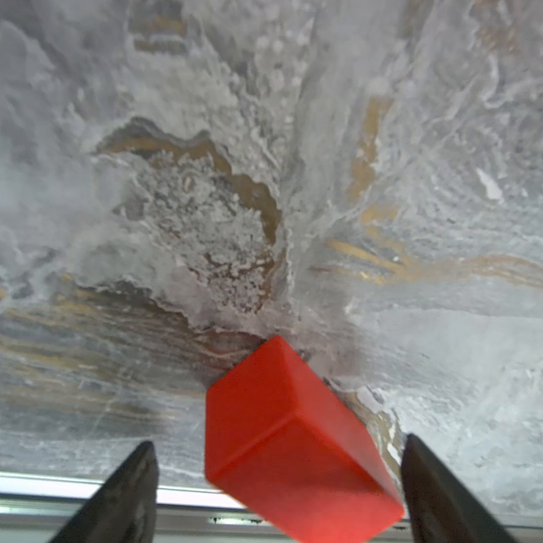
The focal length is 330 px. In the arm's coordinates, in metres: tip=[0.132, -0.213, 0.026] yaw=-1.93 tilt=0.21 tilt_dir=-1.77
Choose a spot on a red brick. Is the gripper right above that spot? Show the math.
Red brick: at (276, 422)
Going straight down, the gripper lands at: (279, 450)
Offset right in the image ~ -0.003 m
Offset up in the image ~ 0.023 m
Image right, in the arm's axes = (cos(yaw), sin(yaw)) = (cos(-1.93), sin(-1.93)) = (-0.352, -0.936)
Image up, in the arm's axes = (-sin(yaw), cos(yaw)) = (0.936, -0.352)
Move = offset right * image right + offset up * image up = -0.003 * (-0.352, -0.936) + 0.023 * (0.936, -0.352) = (0.023, -0.005) m
Goal = tip + move = (0.132, -0.213) + (0.023, -0.005) = (0.155, -0.218) m
Length of the move = sqrt(0.023**2 + (-0.005)**2) = 0.024 m
Lined up (within 0.02 m)? 0.024 >= 0.02, so no
